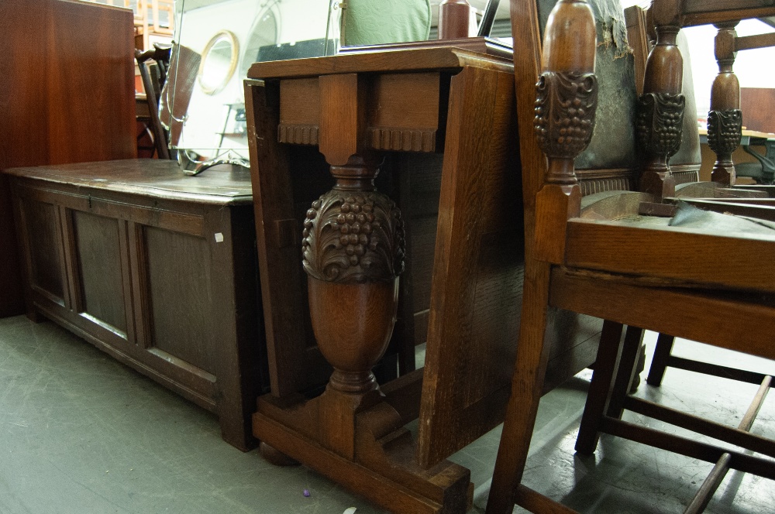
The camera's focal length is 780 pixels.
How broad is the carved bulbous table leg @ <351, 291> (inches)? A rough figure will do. Just about 6 inches.
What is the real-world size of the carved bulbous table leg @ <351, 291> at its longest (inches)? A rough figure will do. I'd put the carved bulbous table leg @ <351, 291> at 19 inches.
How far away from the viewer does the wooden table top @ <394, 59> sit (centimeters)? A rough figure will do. 116 centimeters or so.
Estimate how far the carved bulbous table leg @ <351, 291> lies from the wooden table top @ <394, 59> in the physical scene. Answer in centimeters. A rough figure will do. Around 37 centimeters.
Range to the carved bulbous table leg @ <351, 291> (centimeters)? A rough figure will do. Its depth is about 128 centimeters.
